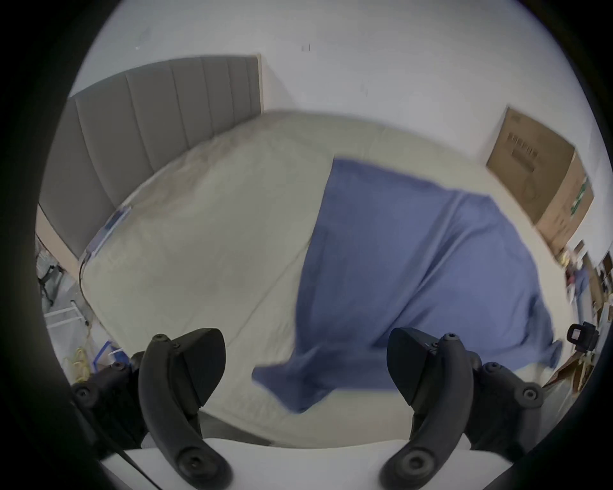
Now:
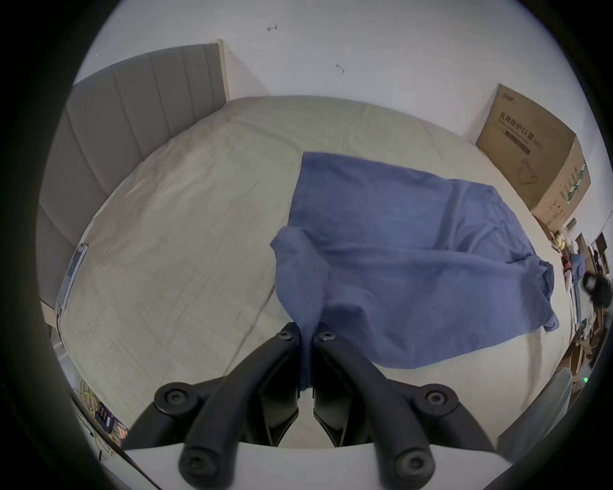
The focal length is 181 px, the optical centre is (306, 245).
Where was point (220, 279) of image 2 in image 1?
[270, 230]
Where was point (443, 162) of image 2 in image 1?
[449, 175]
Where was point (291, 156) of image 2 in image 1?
[322, 159]
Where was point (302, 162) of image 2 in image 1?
[333, 164]
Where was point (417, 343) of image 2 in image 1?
[420, 290]
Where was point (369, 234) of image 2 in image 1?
[382, 214]
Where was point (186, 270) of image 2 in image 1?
[240, 224]
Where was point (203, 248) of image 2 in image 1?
[255, 211]
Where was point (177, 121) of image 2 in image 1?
[219, 122]
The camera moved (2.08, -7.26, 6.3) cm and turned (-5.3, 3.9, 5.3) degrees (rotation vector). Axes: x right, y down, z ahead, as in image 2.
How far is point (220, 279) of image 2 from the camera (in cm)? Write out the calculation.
In image 1: (270, 230)
Lens distortion: too large to triangulate
Depth by eye ≈ 17.5 cm
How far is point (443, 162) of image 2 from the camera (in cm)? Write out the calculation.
In image 1: (449, 175)
Lens distortion: too large to triangulate
Depth by eye ≈ 36.5 cm
